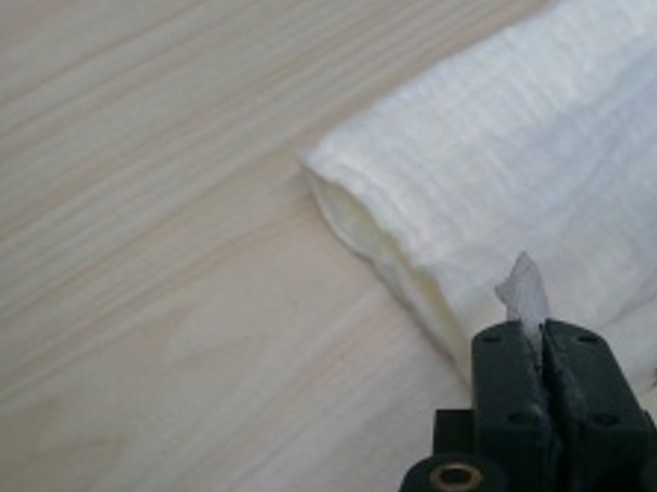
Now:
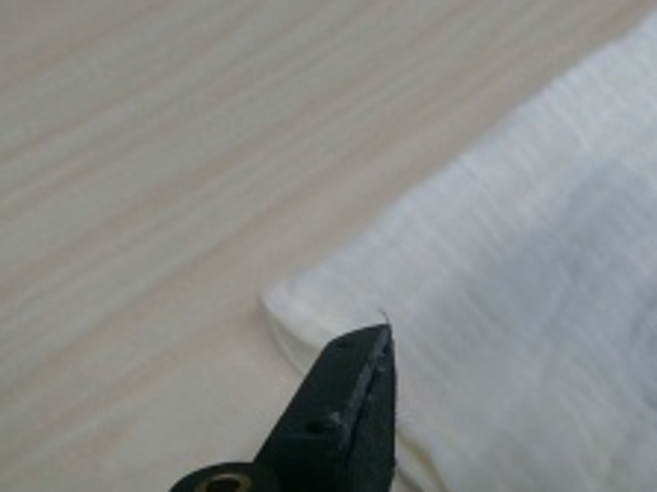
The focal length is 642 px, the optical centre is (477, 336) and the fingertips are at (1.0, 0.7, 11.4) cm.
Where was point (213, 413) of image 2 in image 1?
[273, 304]
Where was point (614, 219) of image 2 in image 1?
out of view
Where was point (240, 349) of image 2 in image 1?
[297, 237]
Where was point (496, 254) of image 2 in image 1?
[530, 120]
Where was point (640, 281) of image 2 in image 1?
out of view
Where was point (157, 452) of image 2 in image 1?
[219, 338]
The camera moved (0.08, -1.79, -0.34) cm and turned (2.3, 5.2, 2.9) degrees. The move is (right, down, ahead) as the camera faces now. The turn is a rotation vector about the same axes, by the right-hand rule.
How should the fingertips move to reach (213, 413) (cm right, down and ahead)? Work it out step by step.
Same point in image 1: (273, 304)
Lens distortion: small
Corrected for the turn = (273, 304) rotated by (-2.3, -5.2, -2.9) degrees = (206, 341)
Parallax in y = 341 - 413 = -72 px
Pixels from centre = 341 - 336 = 5 px
Depth = (focal length * move down - pixels from centre * move ahead) / parallax = (642 * (-1.79) - 5 * (-0.34)) / (-72) = (-1149.18 - (-1.7)) / (-72) = -1147.48 / (-72) = 15.9 cm
Right of the camera = (x - centre x) * depth / focal length = (213 - 477) * 15.9 / 642 = -6.5 cm
Down from the camera = (y - centre y) * depth / focal length = (413 - 336) * 15.9 / 642 = 1.9 cm
Offset = (right, down, depth) - fingertips = (-6.5, 1.9, 15.9) - (1.0, 0.7, 11.4) = (-7.5, 1.2, 4.5) cm
Would closing now pinch that exact spot? no
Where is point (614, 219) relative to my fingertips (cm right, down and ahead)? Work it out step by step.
Same point in image 1: out of view, so can't triangulate
Depth by eye ~ 19.3 cm
Right of the camera = (x - centre x) * depth / focal length = (614 - 477) * 19.3 / 642 = 4.1 cm
Down from the camera = (y - centre y) * depth / focal length = (219 - 336) * 19.3 / 642 = -3.5 cm
Offset = (right, down, depth) - fingertips = (4.1, -3.5, 19.3) - (1.0, 0.7, 11.4) = (3.1, -4.2, 7.9) cm
Would closing now pinch that exact spot? no
